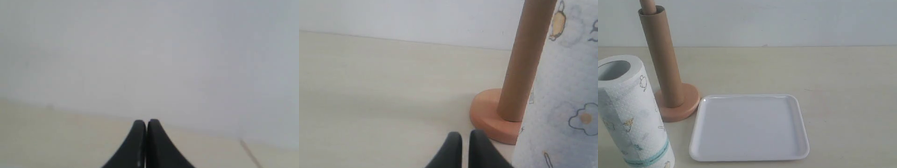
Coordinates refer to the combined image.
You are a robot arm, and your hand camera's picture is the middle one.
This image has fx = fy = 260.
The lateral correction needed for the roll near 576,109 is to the right.
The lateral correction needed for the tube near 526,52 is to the right.
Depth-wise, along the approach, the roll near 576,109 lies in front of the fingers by 5.8 centimeters.
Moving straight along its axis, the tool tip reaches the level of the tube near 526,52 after 24.9 centimeters.
